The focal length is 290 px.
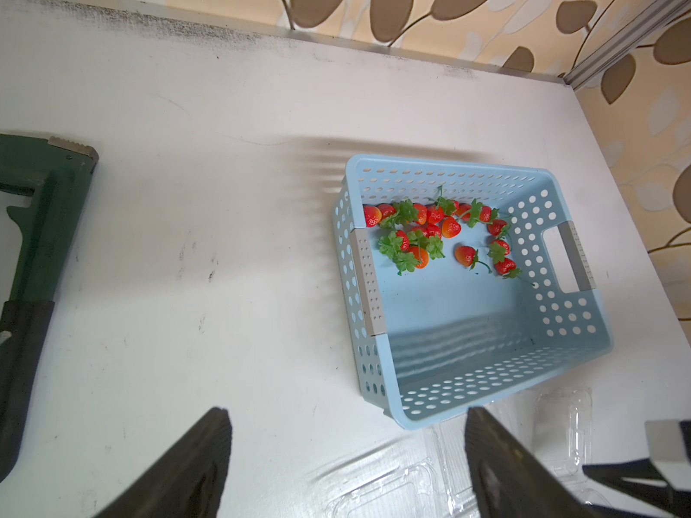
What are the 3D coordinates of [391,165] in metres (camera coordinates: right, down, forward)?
(0.045, -0.085, 0.283)

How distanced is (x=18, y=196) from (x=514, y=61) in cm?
75.5

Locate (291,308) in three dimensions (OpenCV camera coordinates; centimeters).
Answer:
(-5.2, 4.5, 28.0)

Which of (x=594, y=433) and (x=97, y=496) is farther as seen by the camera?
(x=594, y=433)

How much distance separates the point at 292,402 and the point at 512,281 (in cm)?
32.5

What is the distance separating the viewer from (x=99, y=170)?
0.823 ft

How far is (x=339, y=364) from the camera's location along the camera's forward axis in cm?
28.3

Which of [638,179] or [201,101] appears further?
[638,179]

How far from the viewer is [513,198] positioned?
1.354ft

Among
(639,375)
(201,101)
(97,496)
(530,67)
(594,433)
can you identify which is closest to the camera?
(97,496)

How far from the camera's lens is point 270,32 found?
37.6 centimetres

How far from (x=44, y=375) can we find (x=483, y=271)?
1.430 ft

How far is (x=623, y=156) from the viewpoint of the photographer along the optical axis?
0.624m

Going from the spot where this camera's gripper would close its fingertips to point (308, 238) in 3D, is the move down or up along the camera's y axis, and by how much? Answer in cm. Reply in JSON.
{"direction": "up", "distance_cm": 7.0}

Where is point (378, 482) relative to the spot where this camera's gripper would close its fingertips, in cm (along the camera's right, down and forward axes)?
(3.0, 14.3, 17.1)

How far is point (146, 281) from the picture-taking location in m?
0.242

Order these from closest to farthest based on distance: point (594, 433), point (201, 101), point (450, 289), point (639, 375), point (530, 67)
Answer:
point (201, 101) → point (450, 289) → point (594, 433) → point (639, 375) → point (530, 67)

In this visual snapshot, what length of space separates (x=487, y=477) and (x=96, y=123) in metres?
0.361

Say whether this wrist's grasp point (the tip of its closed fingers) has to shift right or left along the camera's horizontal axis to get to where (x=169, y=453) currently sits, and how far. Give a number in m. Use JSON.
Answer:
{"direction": "left", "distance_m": 0.045}

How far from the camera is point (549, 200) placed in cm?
36.9

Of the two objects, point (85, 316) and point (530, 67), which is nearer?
point (85, 316)

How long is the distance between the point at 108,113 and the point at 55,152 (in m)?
0.065

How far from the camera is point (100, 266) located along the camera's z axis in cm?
23.3

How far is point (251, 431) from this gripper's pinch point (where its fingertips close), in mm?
186

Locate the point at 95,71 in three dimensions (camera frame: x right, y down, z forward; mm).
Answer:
(-234, -165, 272)

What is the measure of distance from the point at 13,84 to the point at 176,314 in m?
0.227

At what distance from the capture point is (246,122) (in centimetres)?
31.6
